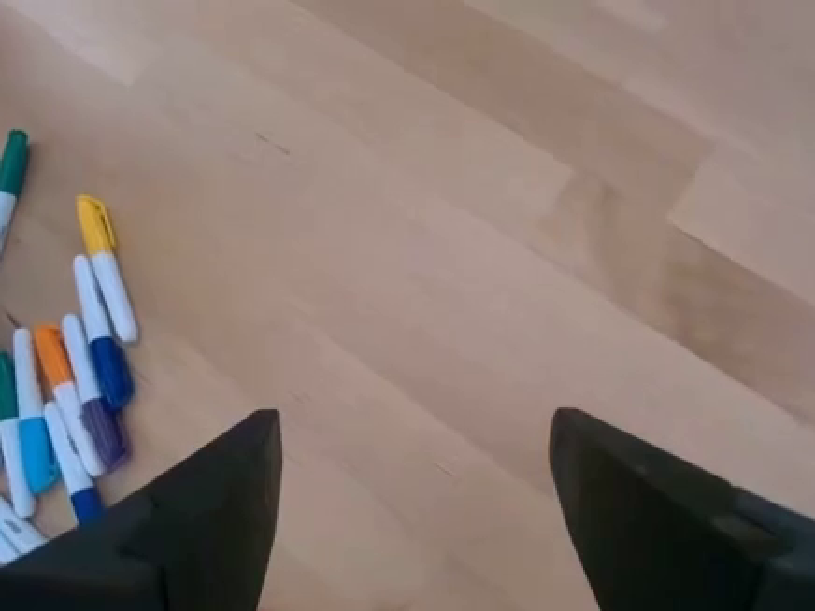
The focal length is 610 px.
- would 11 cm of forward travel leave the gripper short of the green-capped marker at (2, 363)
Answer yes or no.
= yes
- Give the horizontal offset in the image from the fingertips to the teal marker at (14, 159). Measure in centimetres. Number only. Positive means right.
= -22
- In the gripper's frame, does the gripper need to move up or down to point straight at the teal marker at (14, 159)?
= up
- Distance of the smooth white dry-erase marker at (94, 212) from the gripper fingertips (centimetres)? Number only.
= 29
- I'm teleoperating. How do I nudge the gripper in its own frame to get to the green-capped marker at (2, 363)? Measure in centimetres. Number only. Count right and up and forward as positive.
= [-21, -7, 20]
